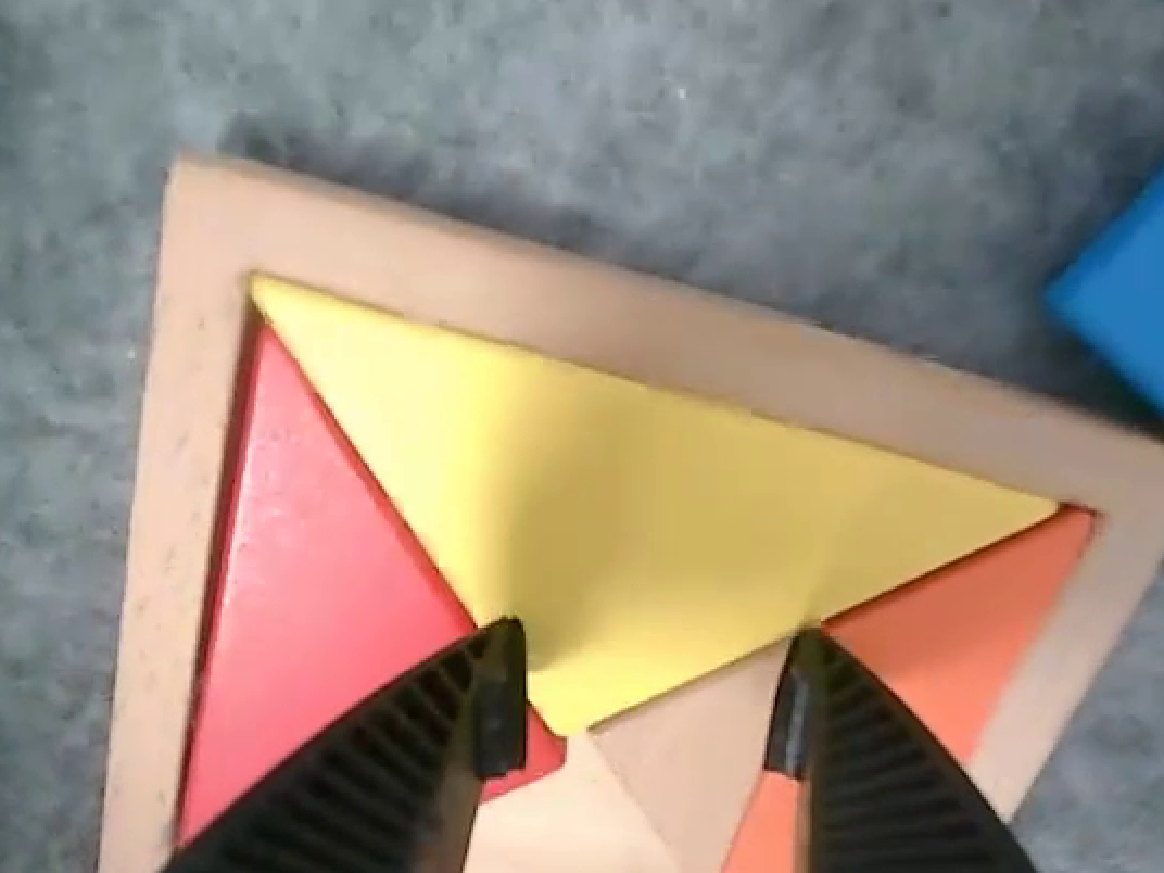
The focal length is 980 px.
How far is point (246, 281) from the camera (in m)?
0.11
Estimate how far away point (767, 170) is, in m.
0.11
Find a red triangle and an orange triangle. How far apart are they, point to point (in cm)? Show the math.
Red triangle: pixel (333, 600), depth ≈ 12.6 cm
Orange triangle: pixel (947, 637), depth ≈ 12.5 cm
Difference in the image plane ≈ 7.9 cm
Depth difference = 12.6 - 12.5 = 0.1 cm
Distance = sqrt(difference in the image plane^2 + depth difference^2) = sqrt(7.9^2 + 0.1^2) = 7.9 cm
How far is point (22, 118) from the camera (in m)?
0.11
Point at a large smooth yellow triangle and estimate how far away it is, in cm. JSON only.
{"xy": [661, 530], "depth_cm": 12.1}
